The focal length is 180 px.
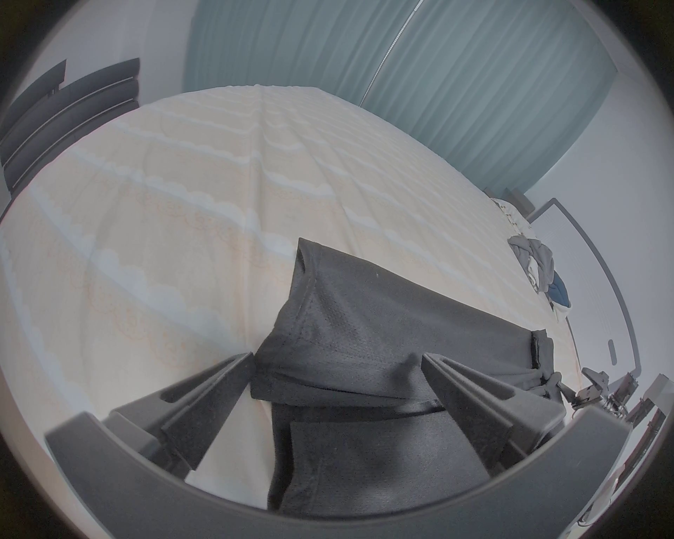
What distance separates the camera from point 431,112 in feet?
3.010

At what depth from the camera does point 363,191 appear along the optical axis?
0.722 feet

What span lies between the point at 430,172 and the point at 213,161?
0.563 m

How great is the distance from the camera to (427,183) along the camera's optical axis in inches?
14.88

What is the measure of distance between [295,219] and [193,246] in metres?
0.079

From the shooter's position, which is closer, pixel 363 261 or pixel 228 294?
pixel 228 294

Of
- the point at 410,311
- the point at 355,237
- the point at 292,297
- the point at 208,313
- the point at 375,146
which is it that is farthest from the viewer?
the point at 375,146

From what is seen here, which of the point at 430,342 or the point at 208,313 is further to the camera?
the point at 430,342

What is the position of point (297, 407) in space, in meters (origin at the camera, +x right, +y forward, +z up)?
(-0.019, 0.076, -0.069)

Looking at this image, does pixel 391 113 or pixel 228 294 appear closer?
pixel 228 294

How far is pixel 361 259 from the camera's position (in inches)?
5.55

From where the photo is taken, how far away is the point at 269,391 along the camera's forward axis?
0.251ft

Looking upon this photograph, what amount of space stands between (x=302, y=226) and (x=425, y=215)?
210mm

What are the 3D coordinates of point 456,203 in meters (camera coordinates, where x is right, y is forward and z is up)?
(0.320, 0.414, 0.177)

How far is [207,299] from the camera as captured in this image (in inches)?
3.41

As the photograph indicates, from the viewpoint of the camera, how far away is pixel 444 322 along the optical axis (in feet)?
0.457

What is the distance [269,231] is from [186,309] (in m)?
0.075

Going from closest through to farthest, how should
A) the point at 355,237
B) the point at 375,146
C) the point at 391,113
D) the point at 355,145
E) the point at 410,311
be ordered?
the point at 410,311 → the point at 355,237 → the point at 355,145 → the point at 375,146 → the point at 391,113

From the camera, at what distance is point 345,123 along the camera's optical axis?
1.342ft

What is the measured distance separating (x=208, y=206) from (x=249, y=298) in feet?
0.269

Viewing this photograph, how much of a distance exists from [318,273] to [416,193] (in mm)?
281

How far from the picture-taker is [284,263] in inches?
4.70

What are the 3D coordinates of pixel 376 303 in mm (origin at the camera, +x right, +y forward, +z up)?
(28, 123, -23)
